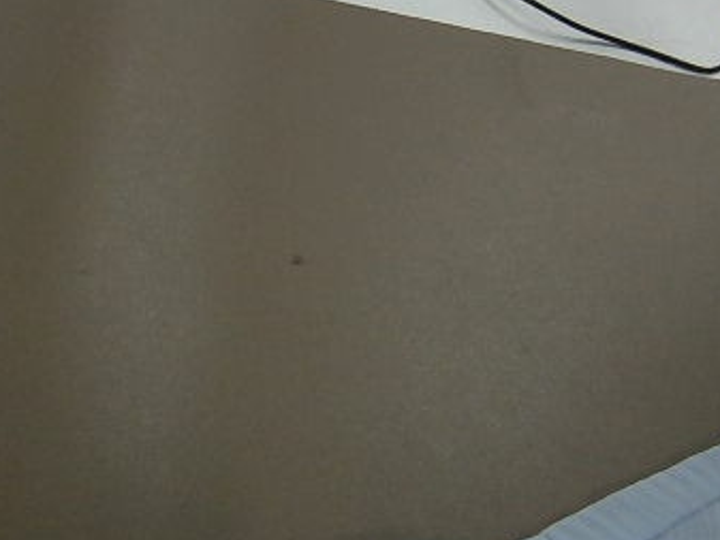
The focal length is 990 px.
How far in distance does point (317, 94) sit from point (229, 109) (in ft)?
0.104

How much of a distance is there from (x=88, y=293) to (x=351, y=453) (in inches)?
3.20

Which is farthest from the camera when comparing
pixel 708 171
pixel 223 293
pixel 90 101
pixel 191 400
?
pixel 708 171

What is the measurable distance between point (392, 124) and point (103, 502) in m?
0.158

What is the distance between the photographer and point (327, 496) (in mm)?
251

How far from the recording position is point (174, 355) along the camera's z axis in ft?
0.852

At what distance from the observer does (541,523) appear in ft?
0.871

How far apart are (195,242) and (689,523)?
15.5cm

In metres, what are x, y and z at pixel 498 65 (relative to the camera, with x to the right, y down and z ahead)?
(0.050, -0.075, 0.362)

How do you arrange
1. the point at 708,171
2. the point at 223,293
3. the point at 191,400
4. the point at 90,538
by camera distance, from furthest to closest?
1. the point at 708,171
2. the point at 223,293
3. the point at 191,400
4. the point at 90,538

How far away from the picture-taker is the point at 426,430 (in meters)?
0.270

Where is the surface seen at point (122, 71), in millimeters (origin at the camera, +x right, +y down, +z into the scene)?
(-75, -63, 308)

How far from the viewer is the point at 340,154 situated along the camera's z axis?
1.036 feet

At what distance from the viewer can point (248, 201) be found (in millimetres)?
295

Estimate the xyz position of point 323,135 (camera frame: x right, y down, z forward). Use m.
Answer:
(-0.012, -0.043, 0.318)

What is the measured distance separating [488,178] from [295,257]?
77 mm

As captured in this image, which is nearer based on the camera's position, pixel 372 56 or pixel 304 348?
pixel 304 348

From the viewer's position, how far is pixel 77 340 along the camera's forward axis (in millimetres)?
254

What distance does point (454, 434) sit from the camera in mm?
272

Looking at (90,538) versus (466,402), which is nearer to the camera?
(90,538)

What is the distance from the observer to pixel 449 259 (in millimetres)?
305

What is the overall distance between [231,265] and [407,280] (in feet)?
0.173

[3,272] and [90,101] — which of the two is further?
[90,101]
